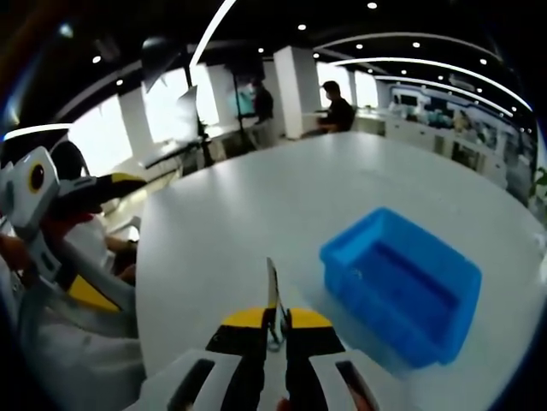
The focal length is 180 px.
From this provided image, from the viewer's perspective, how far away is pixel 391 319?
0.109 meters

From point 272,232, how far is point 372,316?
0.193 metres

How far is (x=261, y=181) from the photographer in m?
0.458

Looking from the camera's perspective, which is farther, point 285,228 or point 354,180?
point 354,180

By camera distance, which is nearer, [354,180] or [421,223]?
[421,223]

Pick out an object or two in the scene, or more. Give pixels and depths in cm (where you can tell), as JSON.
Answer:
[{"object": "container", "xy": [402, 330], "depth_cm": 9.9}, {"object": "tweezers", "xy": [272, 294]}]

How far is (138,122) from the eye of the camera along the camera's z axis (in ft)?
8.781

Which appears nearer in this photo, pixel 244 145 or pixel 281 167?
pixel 281 167

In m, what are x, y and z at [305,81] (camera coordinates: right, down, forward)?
(0.599, -2.774, 2.883)

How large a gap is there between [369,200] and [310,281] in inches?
8.52

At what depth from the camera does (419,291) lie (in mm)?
152

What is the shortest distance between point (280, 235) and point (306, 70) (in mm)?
3960

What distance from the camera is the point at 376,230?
21.4 centimetres

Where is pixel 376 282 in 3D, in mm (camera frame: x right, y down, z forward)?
(118, 75, 181)

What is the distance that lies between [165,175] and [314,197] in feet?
13.547

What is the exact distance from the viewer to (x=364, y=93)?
157.11 inches

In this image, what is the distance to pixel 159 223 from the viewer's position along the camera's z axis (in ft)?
1.196

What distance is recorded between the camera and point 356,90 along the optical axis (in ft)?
12.866
